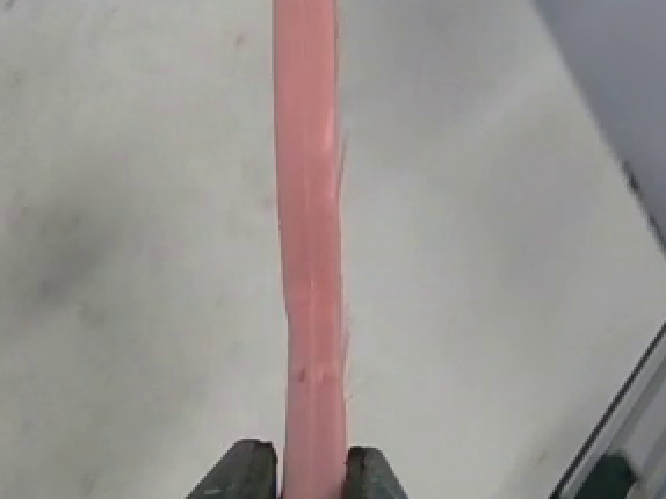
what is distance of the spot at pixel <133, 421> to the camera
38.2 cm

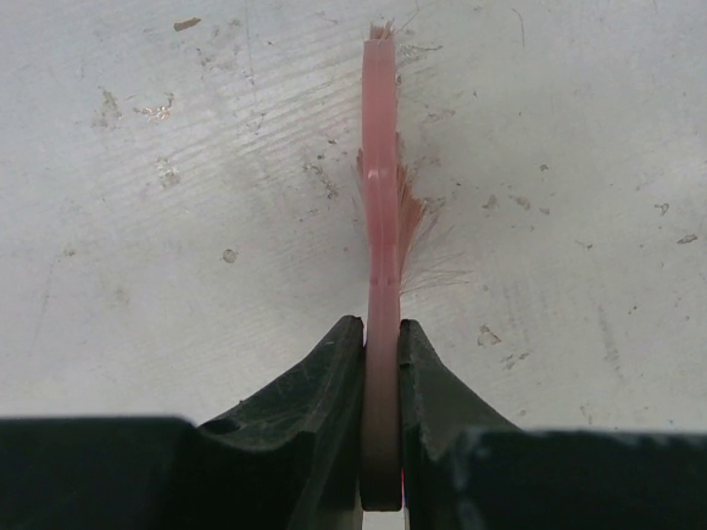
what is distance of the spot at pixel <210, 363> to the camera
28.6 cm

